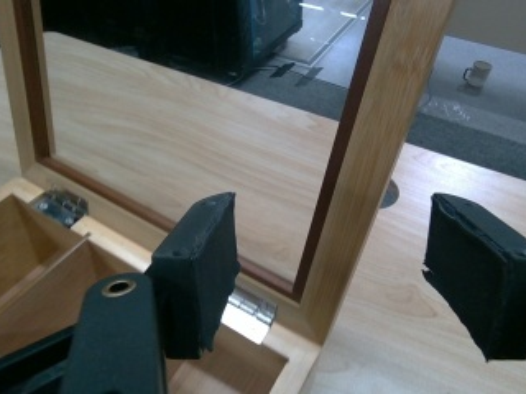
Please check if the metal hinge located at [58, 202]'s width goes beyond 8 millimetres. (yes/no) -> yes
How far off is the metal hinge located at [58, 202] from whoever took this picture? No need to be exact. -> 226 millimetres
